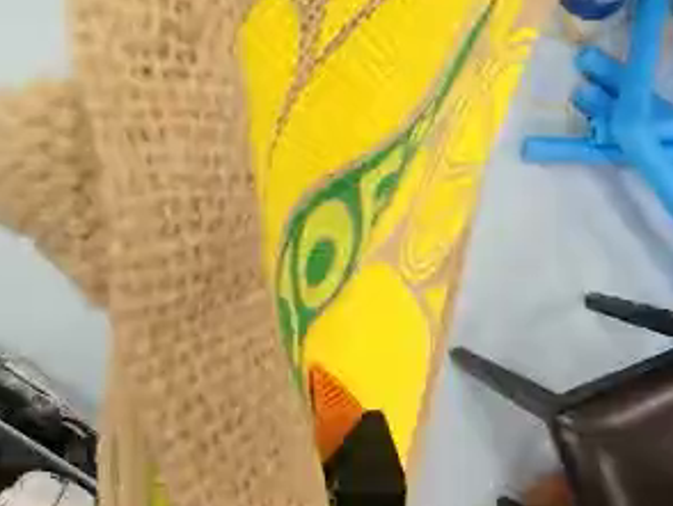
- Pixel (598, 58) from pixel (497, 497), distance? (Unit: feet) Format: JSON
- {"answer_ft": 3.4}
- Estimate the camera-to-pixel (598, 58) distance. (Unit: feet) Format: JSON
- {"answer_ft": 4.1}
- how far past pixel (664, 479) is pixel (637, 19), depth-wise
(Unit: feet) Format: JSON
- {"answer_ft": 0.9}
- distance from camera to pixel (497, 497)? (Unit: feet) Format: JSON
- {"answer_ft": 4.4}
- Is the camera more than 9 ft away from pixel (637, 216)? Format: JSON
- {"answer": false}
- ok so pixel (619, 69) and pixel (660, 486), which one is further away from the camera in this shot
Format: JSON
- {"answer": "pixel (619, 69)"}
